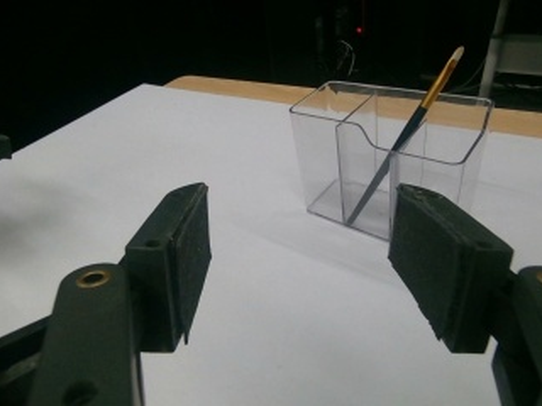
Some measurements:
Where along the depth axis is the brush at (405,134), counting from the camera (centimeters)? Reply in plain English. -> The estimated depth of the brush at (405,134) from the camera is 26.9 centimeters.
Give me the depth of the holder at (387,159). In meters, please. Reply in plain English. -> The depth of the holder at (387,159) is 0.243 meters.
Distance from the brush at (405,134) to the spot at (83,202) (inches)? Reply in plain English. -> The spot at (83,202) and the brush at (405,134) sit about 13.8 inches from each other.
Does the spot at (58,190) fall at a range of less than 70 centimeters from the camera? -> Yes
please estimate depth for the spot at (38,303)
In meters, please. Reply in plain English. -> From where the picture was taken, the spot at (38,303) is about 0.309 meters away.
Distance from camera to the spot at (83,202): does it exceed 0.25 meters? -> Yes
